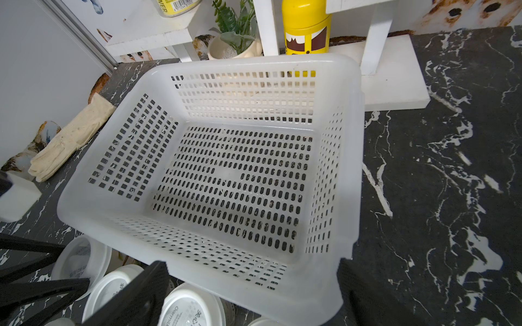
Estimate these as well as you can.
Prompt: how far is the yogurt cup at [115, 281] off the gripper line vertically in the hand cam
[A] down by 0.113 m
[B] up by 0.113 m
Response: [A] down by 0.113 m

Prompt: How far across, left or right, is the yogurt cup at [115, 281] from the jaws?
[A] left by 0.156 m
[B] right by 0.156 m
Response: [A] left by 0.156 m

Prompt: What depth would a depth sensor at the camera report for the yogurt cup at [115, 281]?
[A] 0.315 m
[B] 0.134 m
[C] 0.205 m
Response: [C] 0.205 m

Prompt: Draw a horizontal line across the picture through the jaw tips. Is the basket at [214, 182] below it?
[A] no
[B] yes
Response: [A] no

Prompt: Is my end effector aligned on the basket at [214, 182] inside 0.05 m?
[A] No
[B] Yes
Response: [A] No

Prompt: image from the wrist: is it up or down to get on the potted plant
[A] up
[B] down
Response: [A] up

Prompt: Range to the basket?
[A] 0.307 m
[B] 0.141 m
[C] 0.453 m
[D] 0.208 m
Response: [A] 0.307 m

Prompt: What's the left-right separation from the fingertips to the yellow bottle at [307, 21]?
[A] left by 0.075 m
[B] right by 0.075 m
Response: [B] right by 0.075 m

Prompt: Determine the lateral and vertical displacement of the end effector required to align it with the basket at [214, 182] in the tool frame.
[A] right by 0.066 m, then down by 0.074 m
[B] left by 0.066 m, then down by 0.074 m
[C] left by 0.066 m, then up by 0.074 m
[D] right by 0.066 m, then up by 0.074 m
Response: [B] left by 0.066 m, then down by 0.074 m

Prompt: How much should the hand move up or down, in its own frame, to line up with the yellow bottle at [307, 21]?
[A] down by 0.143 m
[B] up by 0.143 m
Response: [B] up by 0.143 m

